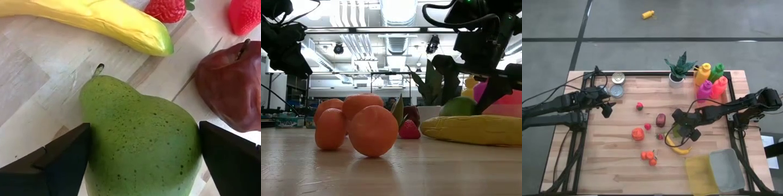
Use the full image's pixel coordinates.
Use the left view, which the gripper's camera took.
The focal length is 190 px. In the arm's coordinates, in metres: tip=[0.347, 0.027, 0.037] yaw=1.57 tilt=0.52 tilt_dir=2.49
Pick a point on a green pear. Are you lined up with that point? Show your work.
Green pear: pixel (141, 149)
Where the gripper would land: (149, 133)
Offset right in the picture ≈ -0.013 m
Offset up in the picture ≈ -0.005 m
Picture right, in the arm's axes = (cos(yaw), sin(yaw)) = (cos(1.57), sin(1.57)) = (0.001, 1.000)
Picture up, in the arm's axes = (-sin(yaw), cos(yaw)) = (-1.000, 0.001)
Move = offset right × picture right + offset up × picture up = -0.013 × (0.001, 1.000) + (-0.005) × (-1.000, 0.001) = (0.005, -0.013) m
New position = tip + move = (0.347, 0.027) + (0.005, -0.013) = (0.352, 0.014) m
Length of the move = √(0.005² + (-0.013)²) = 0.014 m
Lined up (within 0.02 m)? 0.014 < 0.02, so yes
